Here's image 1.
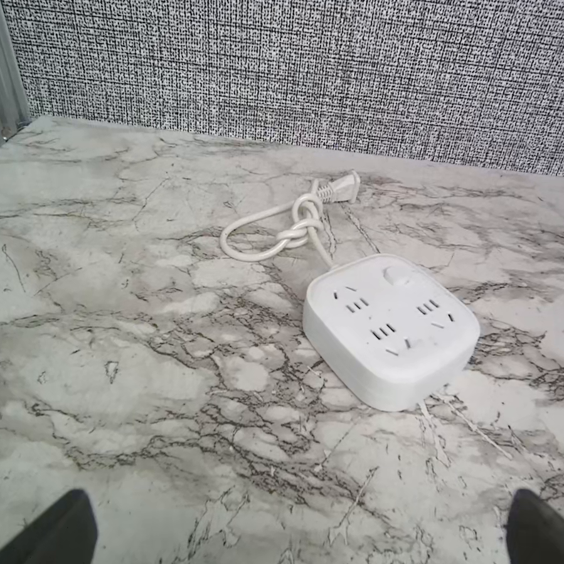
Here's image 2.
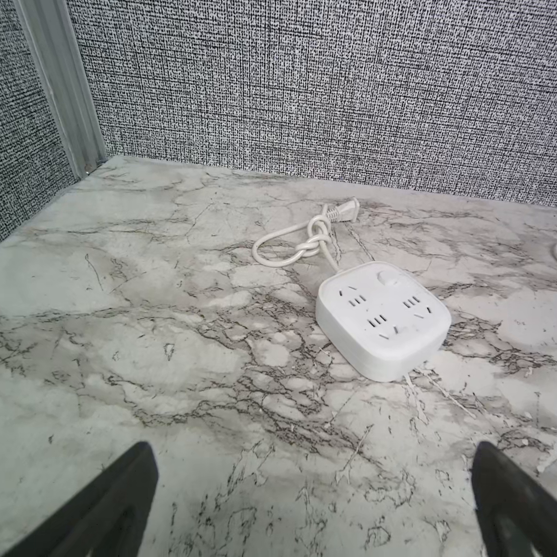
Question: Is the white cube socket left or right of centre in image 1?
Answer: Right

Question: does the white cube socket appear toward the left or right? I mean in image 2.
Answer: Right

